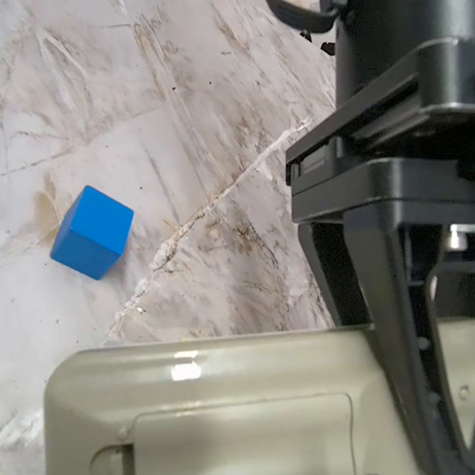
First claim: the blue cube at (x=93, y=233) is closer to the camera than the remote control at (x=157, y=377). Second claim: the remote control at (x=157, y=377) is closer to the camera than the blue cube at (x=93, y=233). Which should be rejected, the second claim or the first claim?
the first claim
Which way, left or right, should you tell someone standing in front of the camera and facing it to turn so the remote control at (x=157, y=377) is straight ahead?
right
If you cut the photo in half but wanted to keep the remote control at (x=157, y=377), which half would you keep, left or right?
left
